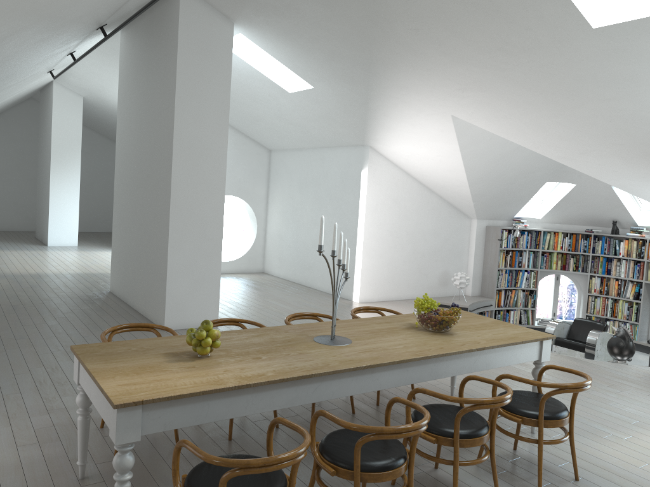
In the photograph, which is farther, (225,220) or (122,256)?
(225,220)

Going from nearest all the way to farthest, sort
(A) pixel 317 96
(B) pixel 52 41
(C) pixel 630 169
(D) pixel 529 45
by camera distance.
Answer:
(D) pixel 529 45 < (B) pixel 52 41 < (C) pixel 630 169 < (A) pixel 317 96

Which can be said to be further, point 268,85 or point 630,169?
point 268,85

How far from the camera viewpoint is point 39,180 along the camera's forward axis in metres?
15.5

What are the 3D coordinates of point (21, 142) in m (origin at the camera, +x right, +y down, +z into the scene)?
(-9.32, -2.57, 17.26)

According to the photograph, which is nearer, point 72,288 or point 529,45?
point 529,45

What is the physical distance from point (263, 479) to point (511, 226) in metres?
9.48

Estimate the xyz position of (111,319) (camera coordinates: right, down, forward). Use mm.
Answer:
(-2735, 1195, 7203)

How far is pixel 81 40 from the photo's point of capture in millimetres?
7168

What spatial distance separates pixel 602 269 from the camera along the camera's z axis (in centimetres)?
1064

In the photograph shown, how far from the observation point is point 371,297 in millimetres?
9519

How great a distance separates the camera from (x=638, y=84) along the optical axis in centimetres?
496

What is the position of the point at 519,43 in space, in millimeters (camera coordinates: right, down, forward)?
(1764, -1663, 5101)

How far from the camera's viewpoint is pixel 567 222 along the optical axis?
11.0 metres

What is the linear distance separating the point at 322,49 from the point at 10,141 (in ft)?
46.2

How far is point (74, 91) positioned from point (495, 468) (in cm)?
1392

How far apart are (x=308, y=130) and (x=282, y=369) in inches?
276

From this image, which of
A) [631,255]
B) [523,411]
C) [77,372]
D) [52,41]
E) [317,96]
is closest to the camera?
[77,372]

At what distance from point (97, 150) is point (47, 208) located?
182 inches

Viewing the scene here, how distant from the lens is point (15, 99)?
13653 mm

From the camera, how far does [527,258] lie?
10.9 metres

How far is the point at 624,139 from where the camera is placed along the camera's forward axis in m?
5.90

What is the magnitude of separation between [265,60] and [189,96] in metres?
1.81
